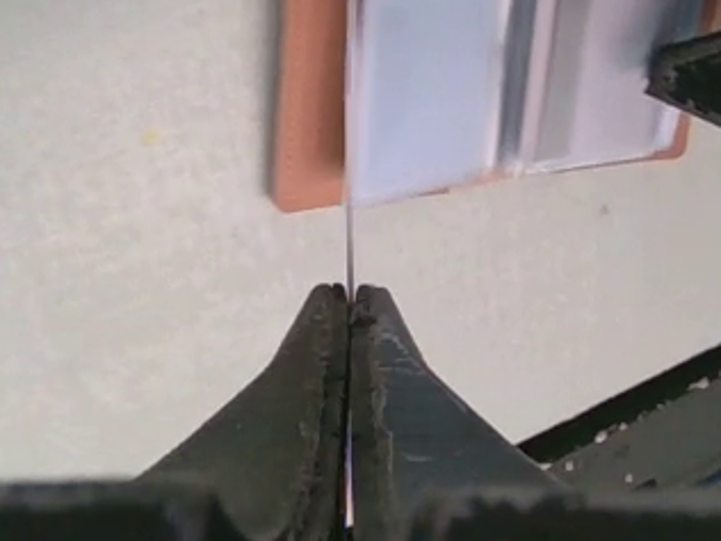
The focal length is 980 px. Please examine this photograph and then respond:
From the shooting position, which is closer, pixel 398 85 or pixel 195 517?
pixel 195 517

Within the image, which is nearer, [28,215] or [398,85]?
[28,215]

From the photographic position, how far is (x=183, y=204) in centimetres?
27.3

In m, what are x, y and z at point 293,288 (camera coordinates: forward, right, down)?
(0.303, -0.021, 0.005)

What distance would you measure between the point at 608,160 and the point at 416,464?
26.3 centimetres

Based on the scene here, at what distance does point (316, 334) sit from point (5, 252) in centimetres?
16.2

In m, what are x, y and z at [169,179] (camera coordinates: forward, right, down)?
(0.268, -0.052, -0.025)

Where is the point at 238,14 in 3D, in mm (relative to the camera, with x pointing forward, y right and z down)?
(256, -32, -68)

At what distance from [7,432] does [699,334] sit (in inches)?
10.67

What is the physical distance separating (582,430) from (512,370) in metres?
0.054

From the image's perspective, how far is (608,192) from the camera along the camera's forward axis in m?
0.348

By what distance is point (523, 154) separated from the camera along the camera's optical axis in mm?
307

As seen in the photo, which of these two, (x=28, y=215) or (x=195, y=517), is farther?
(x=28, y=215)

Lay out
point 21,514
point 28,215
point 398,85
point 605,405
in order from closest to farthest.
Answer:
point 21,514 < point 28,215 < point 398,85 < point 605,405

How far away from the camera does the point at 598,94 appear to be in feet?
1.019

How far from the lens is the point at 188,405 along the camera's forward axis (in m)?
0.304

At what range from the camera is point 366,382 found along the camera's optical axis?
0.338ft

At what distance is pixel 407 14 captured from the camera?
0.270 metres

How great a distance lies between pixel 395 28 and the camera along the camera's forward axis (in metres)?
0.271

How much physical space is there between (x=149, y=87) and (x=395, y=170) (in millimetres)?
78

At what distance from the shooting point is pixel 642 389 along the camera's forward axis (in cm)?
40.5

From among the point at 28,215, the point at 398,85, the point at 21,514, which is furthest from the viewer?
the point at 398,85

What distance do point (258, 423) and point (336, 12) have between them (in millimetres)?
194
